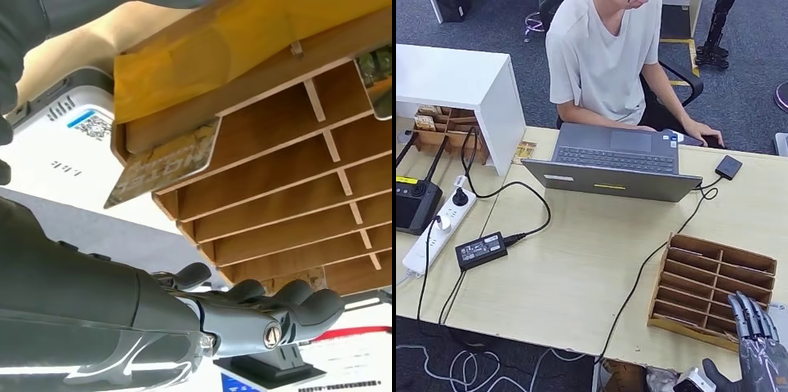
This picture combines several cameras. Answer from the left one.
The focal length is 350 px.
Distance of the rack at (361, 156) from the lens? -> 16.5 centimetres
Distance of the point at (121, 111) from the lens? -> 18.7 centimetres
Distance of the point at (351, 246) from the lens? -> 22.1 centimetres
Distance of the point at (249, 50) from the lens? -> 15.8 centimetres
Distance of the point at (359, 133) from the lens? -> 16.8 centimetres
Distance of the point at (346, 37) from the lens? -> 13.6 centimetres
